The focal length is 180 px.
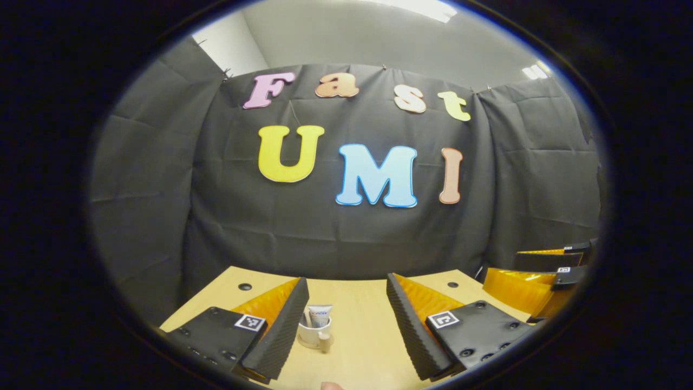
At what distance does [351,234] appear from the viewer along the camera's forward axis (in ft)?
2.772

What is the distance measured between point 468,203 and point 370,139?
2.339ft

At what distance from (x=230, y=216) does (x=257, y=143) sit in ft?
1.616

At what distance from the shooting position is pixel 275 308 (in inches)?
3.51

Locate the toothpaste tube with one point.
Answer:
[320, 316]

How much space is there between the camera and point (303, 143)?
0.841 metres

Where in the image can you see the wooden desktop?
[358, 346]

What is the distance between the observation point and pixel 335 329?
40.1 cm

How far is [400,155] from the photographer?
85.9cm

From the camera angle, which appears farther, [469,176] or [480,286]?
[469,176]

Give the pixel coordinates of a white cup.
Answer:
(313, 336)

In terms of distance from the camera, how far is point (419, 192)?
853 millimetres

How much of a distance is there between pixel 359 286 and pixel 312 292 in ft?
0.715

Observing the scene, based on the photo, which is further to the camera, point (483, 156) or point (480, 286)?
point (483, 156)

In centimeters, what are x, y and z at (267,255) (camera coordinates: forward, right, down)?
(83.0, -43.1, 33.9)

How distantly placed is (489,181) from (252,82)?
183.3 cm

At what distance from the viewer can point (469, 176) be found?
86.0cm

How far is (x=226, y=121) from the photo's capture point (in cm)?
82.6

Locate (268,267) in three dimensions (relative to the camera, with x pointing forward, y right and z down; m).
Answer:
(0.829, -0.438, 0.419)
